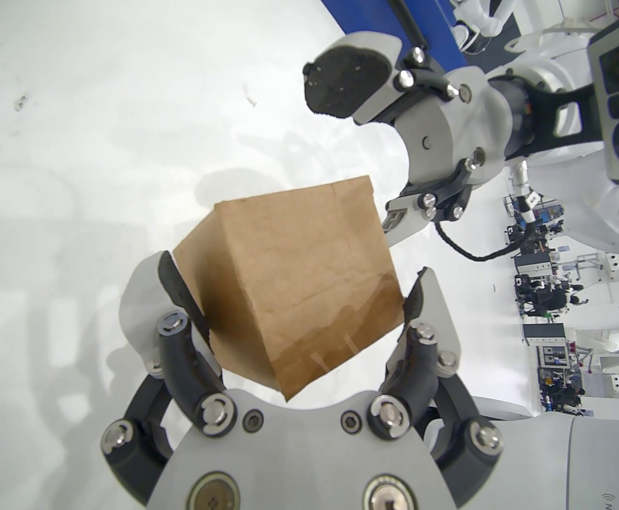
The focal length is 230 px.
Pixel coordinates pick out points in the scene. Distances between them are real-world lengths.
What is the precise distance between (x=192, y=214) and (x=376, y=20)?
1.638 feet

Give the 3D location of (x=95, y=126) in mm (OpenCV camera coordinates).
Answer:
(-122, -80, 129)

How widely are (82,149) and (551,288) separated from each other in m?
7.809

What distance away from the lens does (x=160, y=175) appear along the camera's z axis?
0.149 m

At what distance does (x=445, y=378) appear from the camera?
0.076 metres

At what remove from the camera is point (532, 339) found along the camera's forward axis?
5.038 m

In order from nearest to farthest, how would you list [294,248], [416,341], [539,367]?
[416,341] → [294,248] → [539,367]

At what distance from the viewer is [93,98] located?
0.426 feet

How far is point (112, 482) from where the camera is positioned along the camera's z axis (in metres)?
0.104

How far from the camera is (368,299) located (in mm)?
114

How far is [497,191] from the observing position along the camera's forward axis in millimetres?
5355

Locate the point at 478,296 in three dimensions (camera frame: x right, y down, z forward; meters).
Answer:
(2.614, 0.526, 3.301)

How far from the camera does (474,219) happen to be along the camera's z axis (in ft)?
12.028

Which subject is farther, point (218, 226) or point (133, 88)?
point (133, 88)

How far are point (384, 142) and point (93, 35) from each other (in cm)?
37.5

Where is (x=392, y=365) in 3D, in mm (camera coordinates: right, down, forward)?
(31, 36, 78)

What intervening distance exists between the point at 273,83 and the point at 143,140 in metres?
0.158

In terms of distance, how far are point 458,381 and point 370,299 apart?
0.049 metres

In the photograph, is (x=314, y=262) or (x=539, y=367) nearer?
(x=314, y=262)

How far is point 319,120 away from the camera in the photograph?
0.276 m

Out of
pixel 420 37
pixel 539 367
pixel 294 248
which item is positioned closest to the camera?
pixel 294 248

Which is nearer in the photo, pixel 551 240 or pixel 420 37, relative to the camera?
pixel 420 37

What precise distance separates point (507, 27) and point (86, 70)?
5503 millimetres
